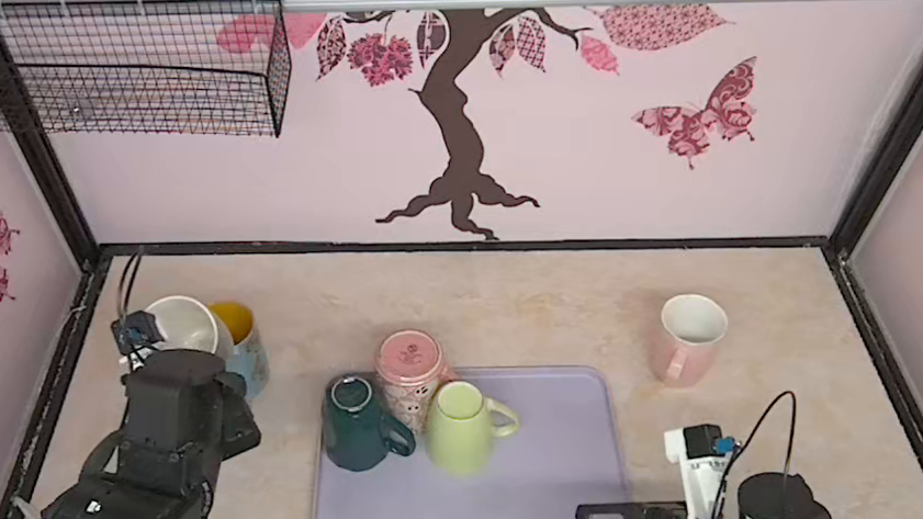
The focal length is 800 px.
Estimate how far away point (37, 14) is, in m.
0.935
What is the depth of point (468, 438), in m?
0.947
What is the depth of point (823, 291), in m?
1.191
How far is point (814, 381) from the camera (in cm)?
108.8
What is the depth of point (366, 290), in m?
1.201
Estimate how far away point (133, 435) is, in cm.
55.4
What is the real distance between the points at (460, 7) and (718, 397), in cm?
61.1
